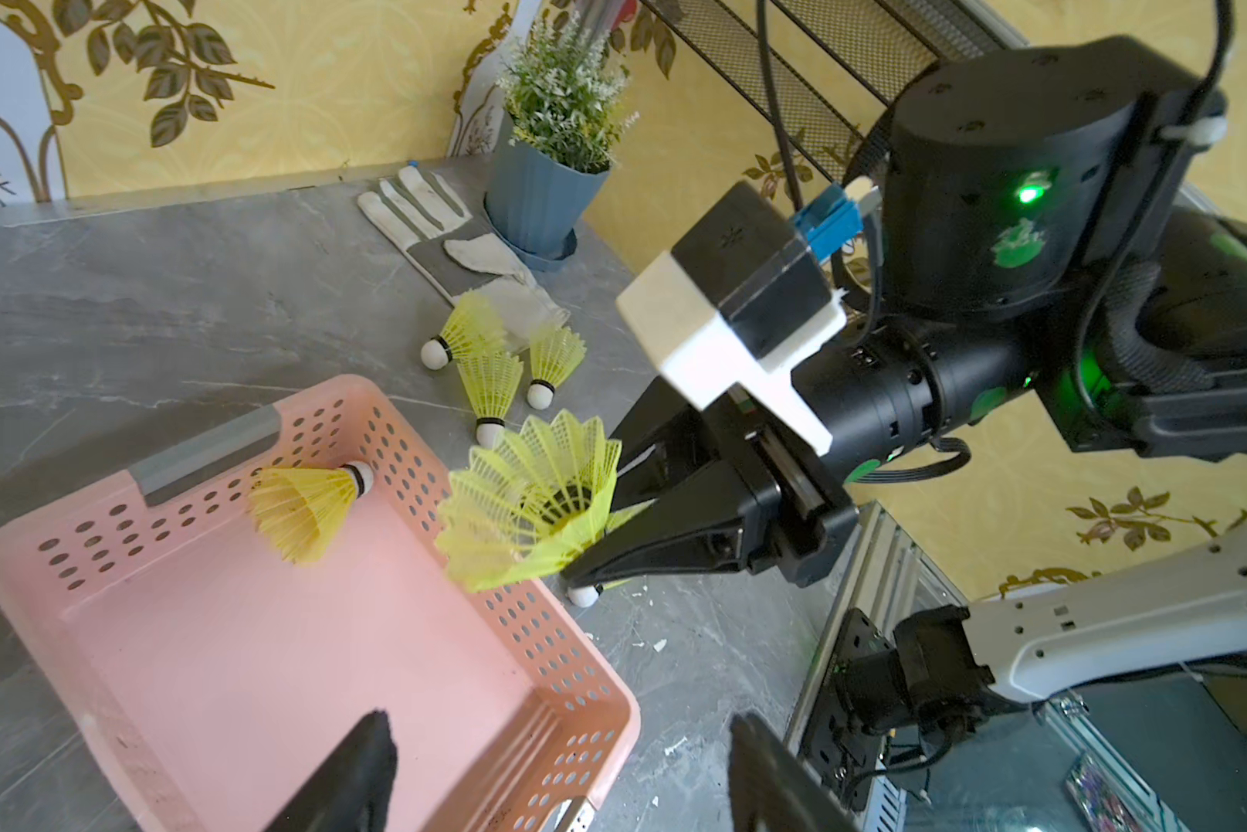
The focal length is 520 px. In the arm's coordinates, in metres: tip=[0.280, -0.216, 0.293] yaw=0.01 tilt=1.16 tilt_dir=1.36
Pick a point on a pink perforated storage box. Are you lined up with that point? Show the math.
Pink perforated storage box: pixel (216, 658)
Where the gripper would land if lowered vertically: (335, 822)
Gap right in the picture ~ -0.087 m
Gap up in the picture ~ 0.075 m
Picture right, in the arm's axes = (cos(yaw), sin(yaw)) = (cos(0.01), sin(0.01)) = (1.000, 0.010)
Picture up, in the arm's axes = (-sin(yaw), cos(yaw)) = (-0.010, 1.000)
Move = gap right * picture right + gap up * picture up = -0.087 * (1.000, 0.010) + 0.075 * (-0.010, 1.000) = (-0.088, 0.074) m
New position = tip + move = (0.280, -0.216) + (-0.088, 0.074) = (0.192, -0.142) m
Distance to move = sqrt((-0.088)**2 + 0.074**2) = 0.115 m
Lined up (within 0.02 m)? 0.115 >= 0.02, so no
